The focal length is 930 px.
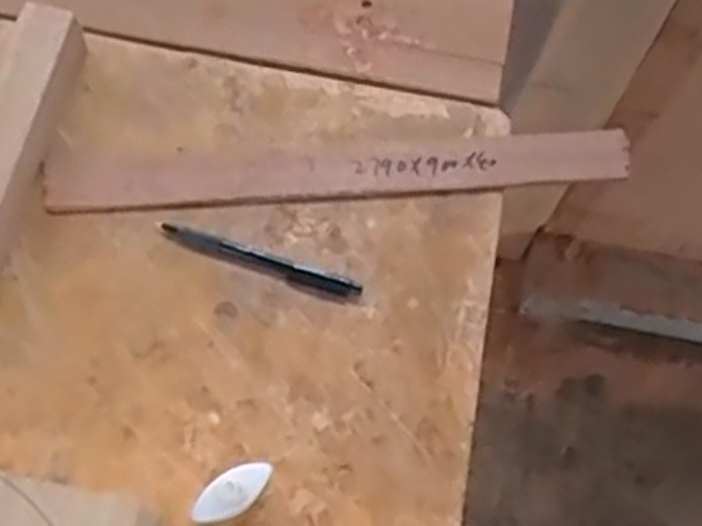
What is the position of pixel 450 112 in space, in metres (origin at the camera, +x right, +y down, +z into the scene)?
(0.069, -0.104, 0.650)

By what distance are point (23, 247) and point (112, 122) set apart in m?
0.105

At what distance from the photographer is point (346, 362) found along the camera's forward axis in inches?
23.14

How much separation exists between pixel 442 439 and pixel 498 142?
0.206 m

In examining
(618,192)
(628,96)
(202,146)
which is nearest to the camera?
(202,146)

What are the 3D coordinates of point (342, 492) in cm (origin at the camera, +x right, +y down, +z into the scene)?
(-0.5, 13.8, 56.0)

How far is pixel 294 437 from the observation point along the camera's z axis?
57.1 centimetres

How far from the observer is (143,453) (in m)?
0.558

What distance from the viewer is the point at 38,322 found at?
0.584m

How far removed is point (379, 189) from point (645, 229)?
764 millimetres

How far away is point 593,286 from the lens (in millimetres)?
1317

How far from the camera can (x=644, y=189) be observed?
3.962ft

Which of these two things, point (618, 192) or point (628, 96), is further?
point (618, 192)

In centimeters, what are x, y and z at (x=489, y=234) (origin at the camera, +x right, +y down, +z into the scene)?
(9.2, -1.9, 61.8)

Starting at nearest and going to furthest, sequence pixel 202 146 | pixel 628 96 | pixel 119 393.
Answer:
pixel 119 393, pixel 202 146, pixel 628 96

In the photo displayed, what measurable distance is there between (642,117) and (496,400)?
1.544 feet

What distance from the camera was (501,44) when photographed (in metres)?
0.675

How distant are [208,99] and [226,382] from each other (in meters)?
0.198

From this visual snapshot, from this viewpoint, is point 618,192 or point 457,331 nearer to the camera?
point 457,331

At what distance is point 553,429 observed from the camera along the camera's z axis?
1326 mm

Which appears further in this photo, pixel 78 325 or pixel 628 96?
pixel 628 96

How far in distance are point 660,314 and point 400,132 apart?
2.600ft

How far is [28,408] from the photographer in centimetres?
56.5
